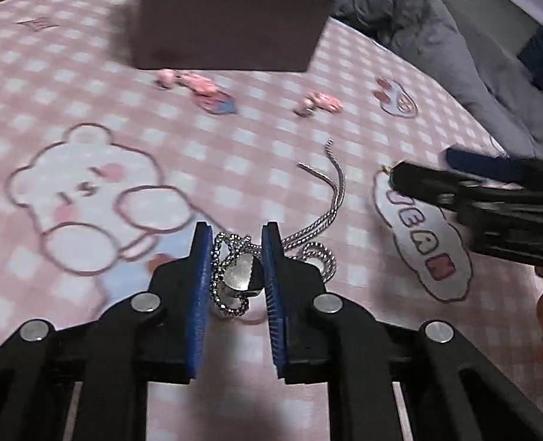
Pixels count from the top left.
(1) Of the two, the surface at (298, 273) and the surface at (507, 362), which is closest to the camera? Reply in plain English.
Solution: Should be the surface at (298, 273).
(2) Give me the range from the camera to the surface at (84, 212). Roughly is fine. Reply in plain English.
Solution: 15 cm or so.
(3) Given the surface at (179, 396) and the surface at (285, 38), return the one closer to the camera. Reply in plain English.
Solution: The surface at (179, 396) is closer.
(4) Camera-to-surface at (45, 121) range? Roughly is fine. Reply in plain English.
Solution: Maybe 17 cm.
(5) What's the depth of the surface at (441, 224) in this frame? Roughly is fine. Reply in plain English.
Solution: Maybe 23 cm.
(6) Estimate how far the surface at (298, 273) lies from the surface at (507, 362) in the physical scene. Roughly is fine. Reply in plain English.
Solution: I get 18 cm.
